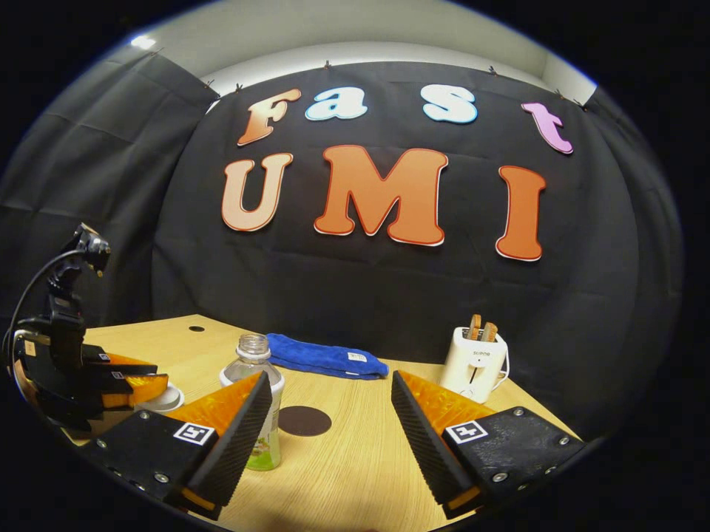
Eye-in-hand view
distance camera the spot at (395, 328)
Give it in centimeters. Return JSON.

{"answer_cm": 58.9}

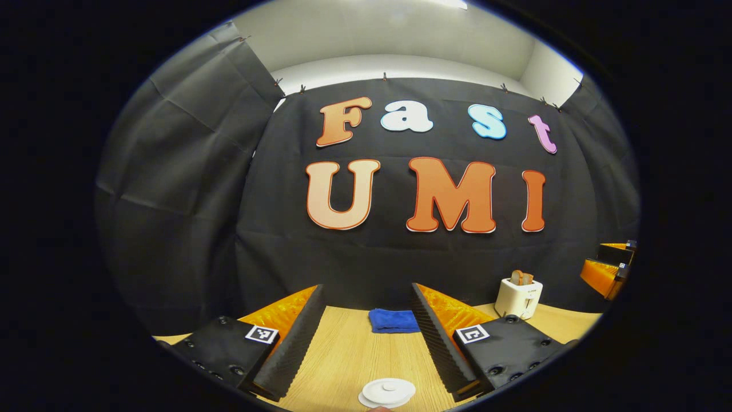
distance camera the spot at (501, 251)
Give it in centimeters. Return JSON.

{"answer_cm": 54.5}

